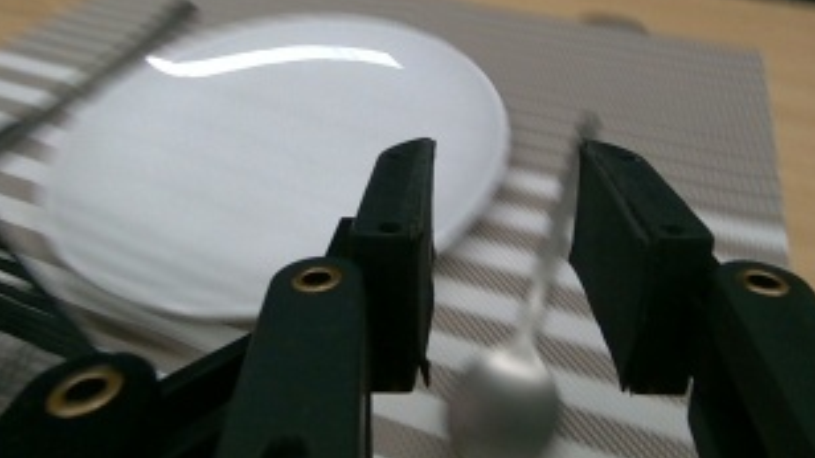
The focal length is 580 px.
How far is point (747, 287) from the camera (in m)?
0.065
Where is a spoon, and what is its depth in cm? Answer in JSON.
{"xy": [501, 419], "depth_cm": 17.7}
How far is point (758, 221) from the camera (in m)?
0.245
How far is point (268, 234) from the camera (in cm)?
23.4
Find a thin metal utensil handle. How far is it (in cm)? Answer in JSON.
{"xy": [557, 242], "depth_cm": 23.6}
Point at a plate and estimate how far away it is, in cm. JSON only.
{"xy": [210, 168], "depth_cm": 26.3}
